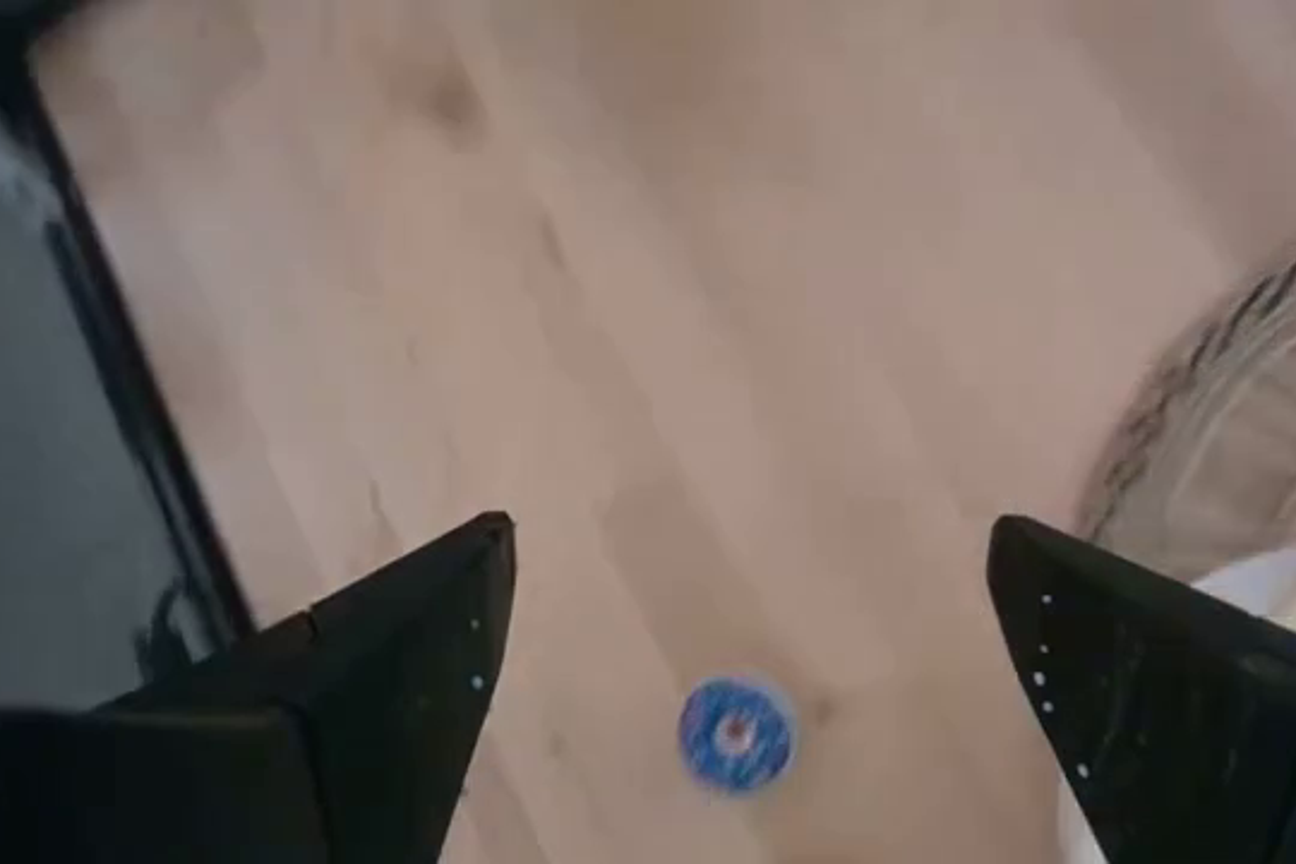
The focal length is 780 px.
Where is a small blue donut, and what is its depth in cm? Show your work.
Pixel: (735, 716)
Opposite edges: (680, 735), (795, 735)
Span in the image = 795 − 680 = 115 px
Real span ≈ 4.7 cm
Distance from the camera = focal length × real span / span in the image = 780 × 4.7 / 115 = 31.9 cm
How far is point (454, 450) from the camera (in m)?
0.382
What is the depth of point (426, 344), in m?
0.391
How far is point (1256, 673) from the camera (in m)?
0.063
